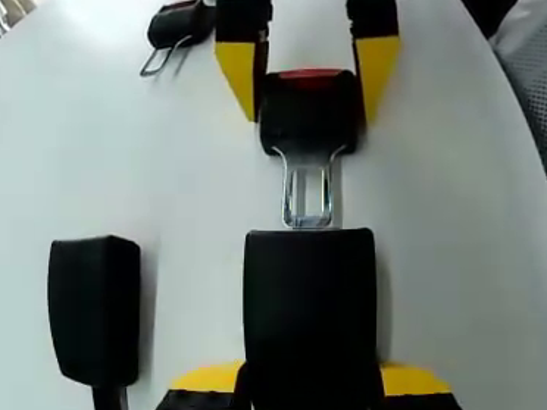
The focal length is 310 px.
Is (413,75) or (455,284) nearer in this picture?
(455,284)

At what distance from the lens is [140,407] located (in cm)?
12.3

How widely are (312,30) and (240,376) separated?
211mm

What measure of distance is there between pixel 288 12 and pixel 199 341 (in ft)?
0.754

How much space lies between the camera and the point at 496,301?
110 millimetres

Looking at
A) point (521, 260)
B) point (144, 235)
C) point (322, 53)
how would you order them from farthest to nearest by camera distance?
1. point (322, 53)
2. point (144, 235)
3. point (521, 260)

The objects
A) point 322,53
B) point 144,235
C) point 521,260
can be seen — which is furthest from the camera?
point 322,53

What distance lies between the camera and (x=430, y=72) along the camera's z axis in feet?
0.536

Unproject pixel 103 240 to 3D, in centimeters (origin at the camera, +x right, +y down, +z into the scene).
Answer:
(-7.8, 1.5, 12.6)

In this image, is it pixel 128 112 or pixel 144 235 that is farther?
pixel 128 112

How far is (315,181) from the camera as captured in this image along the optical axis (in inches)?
5.83

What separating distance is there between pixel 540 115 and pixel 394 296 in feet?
0.530

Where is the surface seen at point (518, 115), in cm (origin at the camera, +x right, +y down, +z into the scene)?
(14.8, -5.7, 14.1)

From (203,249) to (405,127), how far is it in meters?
0.121

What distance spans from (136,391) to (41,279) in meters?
0.104

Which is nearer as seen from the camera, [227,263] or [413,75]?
[227,263]

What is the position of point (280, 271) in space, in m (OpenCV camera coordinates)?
(0.002, 0.022, 0.102)

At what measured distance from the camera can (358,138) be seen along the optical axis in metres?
0.147

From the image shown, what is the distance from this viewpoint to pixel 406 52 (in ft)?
0.567

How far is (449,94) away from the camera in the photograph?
15.5 cm

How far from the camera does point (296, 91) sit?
0.147m

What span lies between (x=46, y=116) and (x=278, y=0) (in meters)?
0.236

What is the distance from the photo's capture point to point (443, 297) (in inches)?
4.62
